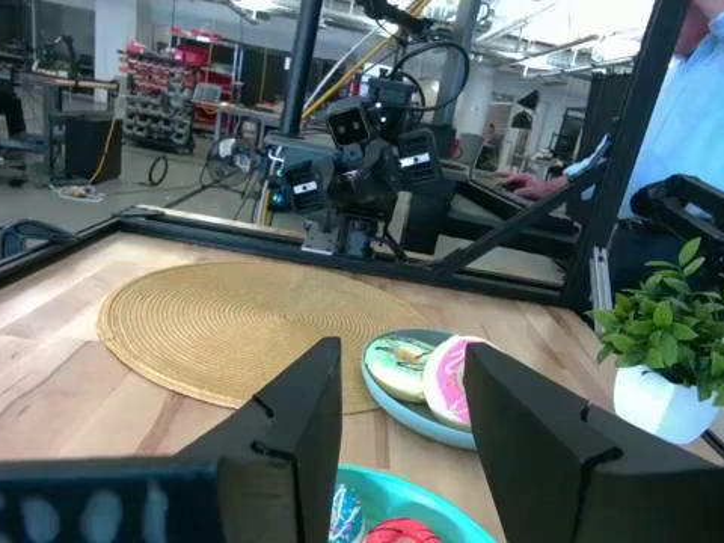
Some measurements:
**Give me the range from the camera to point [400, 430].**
about 15.3 inches

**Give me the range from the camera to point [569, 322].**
about 27.4 inches

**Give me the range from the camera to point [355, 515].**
about 11.0 inches

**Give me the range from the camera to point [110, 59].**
about 164.6 inches

